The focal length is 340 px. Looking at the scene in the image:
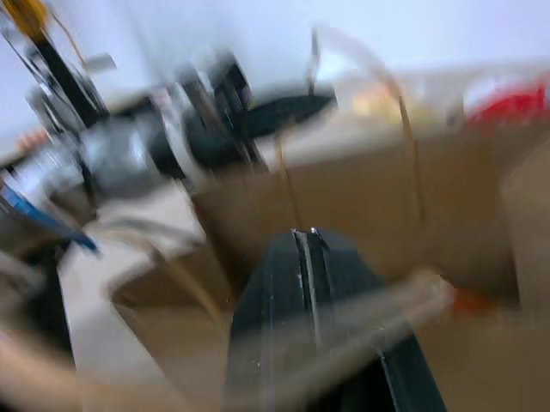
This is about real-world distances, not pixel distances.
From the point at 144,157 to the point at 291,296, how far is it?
220 mm

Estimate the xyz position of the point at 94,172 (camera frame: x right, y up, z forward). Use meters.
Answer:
(-0.141, 0.026, 0.269)

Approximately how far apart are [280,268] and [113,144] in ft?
0.787

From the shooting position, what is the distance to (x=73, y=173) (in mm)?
273

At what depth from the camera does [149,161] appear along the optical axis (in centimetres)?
25.6

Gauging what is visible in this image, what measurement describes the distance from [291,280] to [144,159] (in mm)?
218

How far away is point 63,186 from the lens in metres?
0.270

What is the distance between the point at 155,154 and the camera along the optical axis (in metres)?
0.252

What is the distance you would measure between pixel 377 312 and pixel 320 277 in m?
0.013

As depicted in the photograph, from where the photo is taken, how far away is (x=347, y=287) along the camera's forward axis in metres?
0.068

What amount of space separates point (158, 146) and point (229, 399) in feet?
0.740

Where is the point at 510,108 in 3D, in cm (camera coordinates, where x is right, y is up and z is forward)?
(27.2, 11.0, 37.8)

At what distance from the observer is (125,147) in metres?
0.261

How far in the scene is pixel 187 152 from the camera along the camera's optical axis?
245mm

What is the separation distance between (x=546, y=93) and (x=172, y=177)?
384 mm

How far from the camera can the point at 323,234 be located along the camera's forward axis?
8.1 cm

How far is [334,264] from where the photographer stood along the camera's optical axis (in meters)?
0.072

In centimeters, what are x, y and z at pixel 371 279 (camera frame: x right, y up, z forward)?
(2.1, -1.6, 7.1)
